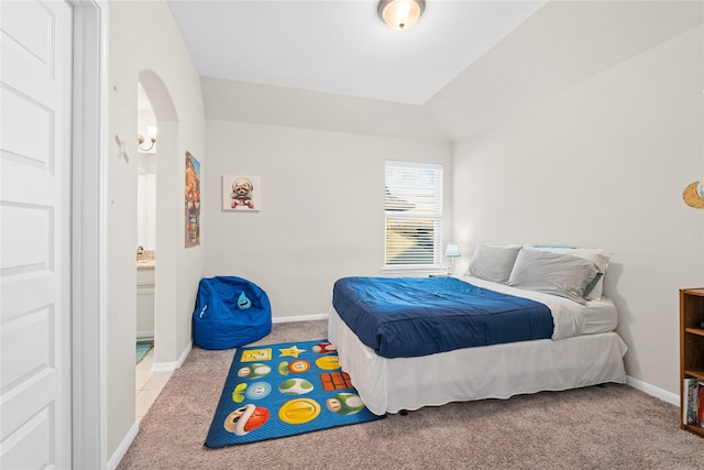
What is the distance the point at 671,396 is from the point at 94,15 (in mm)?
3989

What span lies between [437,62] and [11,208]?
130 inches

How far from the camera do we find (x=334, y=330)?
304cm

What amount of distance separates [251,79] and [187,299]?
245 cm

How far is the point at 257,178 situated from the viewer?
12.7 feet

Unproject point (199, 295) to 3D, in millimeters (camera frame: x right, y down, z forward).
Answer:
(-1648, 655, 3289)

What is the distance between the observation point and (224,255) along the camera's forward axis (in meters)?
3.79

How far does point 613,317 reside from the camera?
7.75 feet

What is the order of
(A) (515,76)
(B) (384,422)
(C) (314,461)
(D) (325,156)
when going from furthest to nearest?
(D) (325,156)
(A) (515,76)
(B) (384,422)
(C) (314,461)

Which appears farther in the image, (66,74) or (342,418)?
(342,418)

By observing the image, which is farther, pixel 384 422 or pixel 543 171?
pixel 543 171

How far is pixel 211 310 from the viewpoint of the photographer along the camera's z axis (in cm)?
312

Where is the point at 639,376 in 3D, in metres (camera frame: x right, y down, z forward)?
(2.18, 1.07, 2.30)

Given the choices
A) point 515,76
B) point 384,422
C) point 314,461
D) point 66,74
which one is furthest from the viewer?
point 515,76

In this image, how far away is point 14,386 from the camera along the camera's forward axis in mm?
1014

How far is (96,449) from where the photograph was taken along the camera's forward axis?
4.37 ft

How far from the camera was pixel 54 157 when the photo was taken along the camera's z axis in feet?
3.96

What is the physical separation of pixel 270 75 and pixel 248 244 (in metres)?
1.99

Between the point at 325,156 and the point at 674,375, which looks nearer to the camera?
the point at 674,375

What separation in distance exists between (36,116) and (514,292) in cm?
308

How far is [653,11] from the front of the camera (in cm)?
204

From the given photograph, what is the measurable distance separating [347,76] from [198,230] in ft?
7.66

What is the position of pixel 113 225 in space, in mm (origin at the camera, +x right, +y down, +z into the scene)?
(-1191, -50, 1521)
